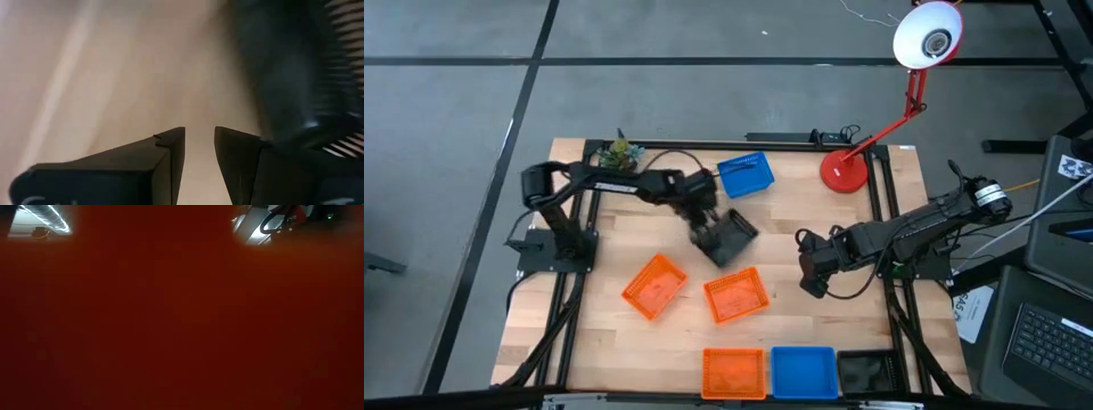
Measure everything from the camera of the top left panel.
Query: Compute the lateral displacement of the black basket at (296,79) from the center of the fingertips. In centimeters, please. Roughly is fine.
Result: It's 8 centimeters to the right.
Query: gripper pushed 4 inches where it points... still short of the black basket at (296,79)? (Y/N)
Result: N
